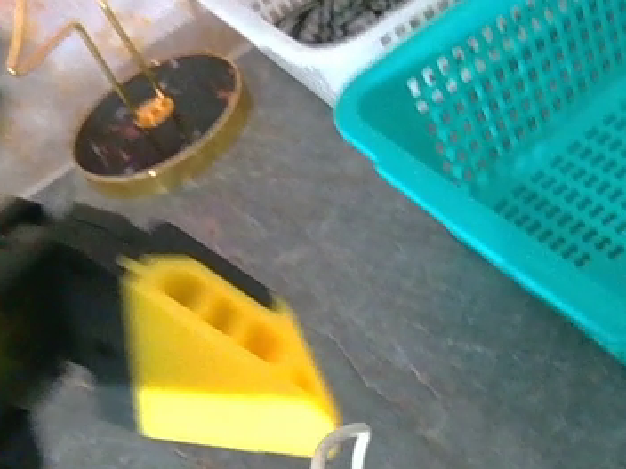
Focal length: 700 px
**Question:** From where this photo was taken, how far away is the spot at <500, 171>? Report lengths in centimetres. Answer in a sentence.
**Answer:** Measured from the camera, the spot at <500, 171> is 42.4 centimetres away.

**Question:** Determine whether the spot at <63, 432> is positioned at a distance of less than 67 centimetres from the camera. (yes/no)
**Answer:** yes

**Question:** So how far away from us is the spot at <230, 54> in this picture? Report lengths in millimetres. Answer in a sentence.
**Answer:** The depth of the spot at <230, 54> is 632 millimetres.

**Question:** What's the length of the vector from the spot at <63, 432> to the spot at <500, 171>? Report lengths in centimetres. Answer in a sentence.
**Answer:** The distance from the spot at <63, 432> to the spot at <500, 171> is 31.1 centimetres.

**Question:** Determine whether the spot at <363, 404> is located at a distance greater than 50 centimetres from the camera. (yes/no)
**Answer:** no

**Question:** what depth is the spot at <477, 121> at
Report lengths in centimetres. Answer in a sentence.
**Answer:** The estimated depth of the spot at <477, 121> from the camera is 40.4 centimetres.

